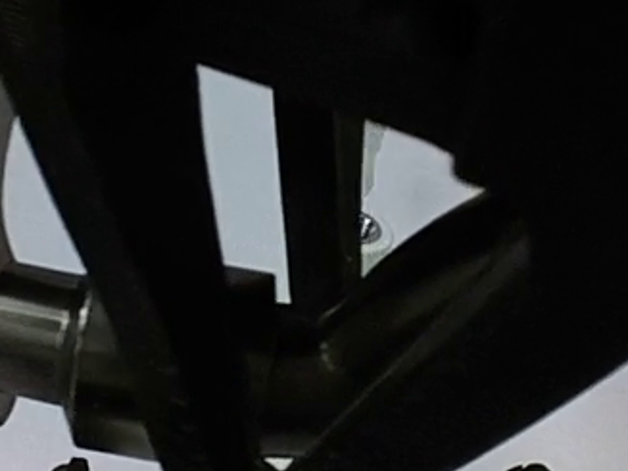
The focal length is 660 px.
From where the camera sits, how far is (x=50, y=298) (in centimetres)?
8.2

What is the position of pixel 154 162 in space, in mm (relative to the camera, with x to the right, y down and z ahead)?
(-14, -6, 58)

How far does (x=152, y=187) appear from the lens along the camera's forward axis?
0.058m

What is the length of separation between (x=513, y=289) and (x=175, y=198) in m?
0.032

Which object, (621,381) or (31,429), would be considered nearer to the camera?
(31,429)

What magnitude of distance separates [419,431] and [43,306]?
0.170 feet

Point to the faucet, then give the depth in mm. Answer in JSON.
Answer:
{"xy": [25, 345], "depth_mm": 81}

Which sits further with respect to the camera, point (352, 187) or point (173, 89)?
point (352, 187)

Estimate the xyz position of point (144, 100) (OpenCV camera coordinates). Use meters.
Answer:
(-0.015, -0.012, 0.055)

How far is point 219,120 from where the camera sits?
2.786 ft

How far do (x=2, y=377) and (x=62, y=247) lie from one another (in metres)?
0.689

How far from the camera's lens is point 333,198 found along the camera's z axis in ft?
0.334

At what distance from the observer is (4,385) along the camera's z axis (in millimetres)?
84

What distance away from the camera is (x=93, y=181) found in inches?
2.17

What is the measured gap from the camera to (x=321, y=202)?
0.103m

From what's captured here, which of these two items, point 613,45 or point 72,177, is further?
point 72,177

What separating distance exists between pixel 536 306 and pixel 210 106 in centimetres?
85.2

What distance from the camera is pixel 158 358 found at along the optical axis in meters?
0.065
